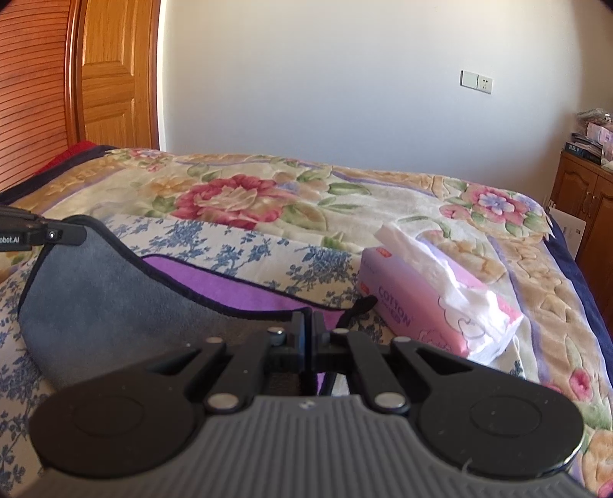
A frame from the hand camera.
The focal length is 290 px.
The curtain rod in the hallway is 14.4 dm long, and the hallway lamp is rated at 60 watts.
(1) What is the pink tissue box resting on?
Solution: The pink tissue box is on the flower-patterned bedding.
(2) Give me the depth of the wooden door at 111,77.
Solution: 1114 millimeters.
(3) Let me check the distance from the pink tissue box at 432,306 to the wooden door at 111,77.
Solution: 1873 millimeters.
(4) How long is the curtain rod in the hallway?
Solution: 14.4 dm
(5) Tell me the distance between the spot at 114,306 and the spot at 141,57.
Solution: 1903 millimeters.
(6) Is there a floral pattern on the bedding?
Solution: Yes, there is
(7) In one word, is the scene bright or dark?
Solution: Bright
